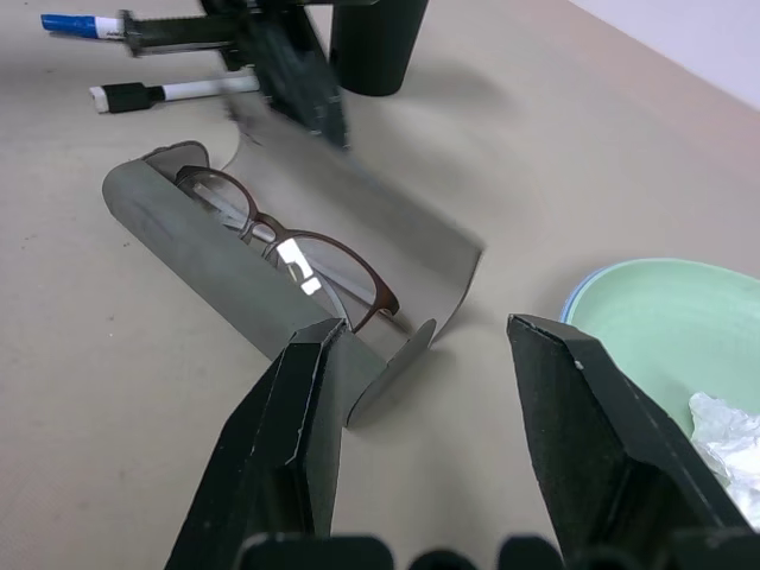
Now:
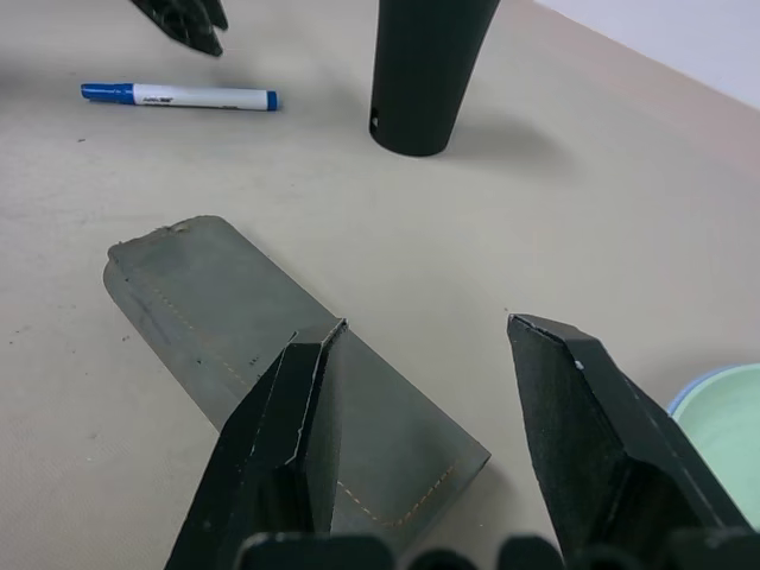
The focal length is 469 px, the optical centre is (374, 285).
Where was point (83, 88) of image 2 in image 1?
[43, 19]
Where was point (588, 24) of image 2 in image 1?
out of view
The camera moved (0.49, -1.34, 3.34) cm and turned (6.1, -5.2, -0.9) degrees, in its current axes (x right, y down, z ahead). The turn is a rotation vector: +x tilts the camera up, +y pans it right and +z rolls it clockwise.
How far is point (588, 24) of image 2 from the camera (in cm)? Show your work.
Match in image 1: out of view, so can't triangulate
Depth ≈ 54.9 cm
